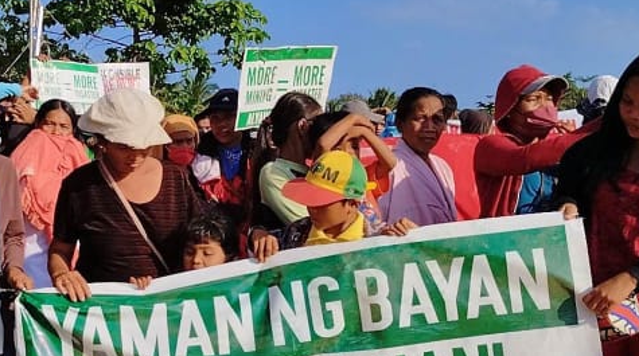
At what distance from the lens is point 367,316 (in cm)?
316

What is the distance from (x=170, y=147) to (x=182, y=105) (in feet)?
46.1

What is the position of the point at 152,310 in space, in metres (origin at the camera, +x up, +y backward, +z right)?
(-0.50, -3.19, -0.63)

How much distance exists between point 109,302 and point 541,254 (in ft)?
5.26

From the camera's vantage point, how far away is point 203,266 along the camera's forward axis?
3415mm

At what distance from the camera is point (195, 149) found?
6.79 meters

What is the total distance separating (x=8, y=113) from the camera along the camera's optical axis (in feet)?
21.9

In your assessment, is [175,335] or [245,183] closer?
[175,335]

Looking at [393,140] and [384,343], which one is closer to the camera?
[384,343]

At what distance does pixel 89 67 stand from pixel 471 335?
7356 mm

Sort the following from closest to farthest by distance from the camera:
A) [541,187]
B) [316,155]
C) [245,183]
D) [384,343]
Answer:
[384,343] → [316,155] → [541,187] → [245,183]

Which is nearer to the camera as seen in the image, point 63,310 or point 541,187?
point 63,310

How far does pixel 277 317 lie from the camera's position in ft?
10.4

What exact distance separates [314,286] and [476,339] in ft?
2.02

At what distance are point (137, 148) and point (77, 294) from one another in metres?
0.62

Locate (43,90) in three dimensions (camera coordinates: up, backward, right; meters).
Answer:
(0.94, -9.07, -2.95)

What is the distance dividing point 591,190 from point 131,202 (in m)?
1.82

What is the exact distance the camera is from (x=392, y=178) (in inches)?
159

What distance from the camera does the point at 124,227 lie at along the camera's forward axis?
3.43 metres

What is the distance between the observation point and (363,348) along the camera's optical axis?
3143 mm

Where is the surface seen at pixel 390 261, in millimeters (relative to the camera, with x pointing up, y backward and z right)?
(-308, -3186, 258)

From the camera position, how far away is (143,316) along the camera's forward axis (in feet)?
10.4

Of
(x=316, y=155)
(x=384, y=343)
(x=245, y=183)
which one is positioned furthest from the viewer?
(x=245, y=183)
